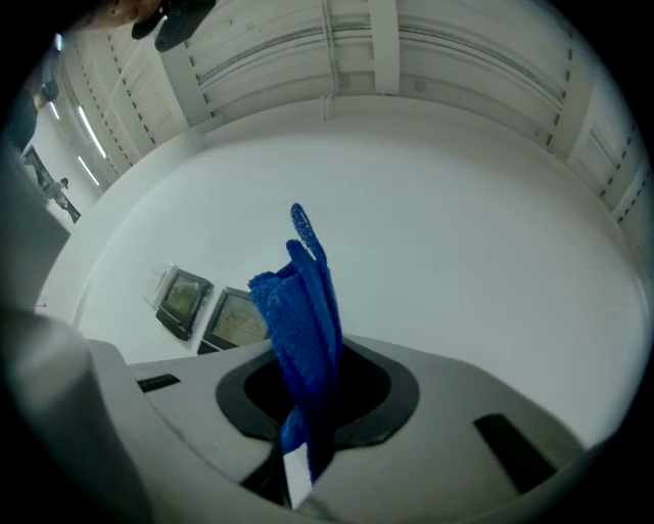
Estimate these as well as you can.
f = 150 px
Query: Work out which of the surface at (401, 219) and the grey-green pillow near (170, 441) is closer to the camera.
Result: grey-green pillow not visible
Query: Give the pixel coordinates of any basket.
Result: can't see any basket
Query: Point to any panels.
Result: (238, 319)
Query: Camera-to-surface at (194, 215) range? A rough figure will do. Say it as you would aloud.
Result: thirty-one centimetres
